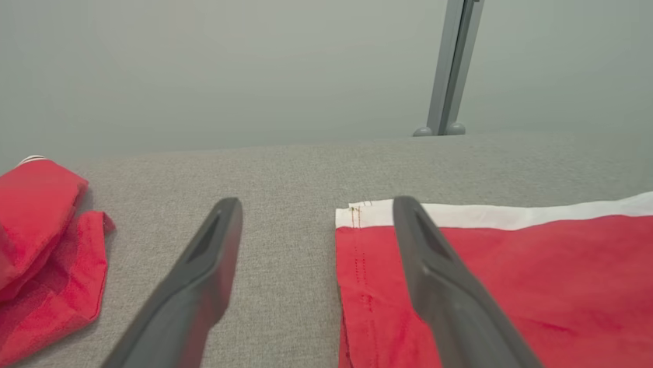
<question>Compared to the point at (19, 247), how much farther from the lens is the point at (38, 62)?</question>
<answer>37.8 cm.</answer>
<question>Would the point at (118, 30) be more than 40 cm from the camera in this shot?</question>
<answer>Yep.</answer>
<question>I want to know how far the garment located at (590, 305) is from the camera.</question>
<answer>21.1 cm.</answer>
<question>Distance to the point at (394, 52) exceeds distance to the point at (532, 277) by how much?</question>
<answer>43.7 cm.</answer>
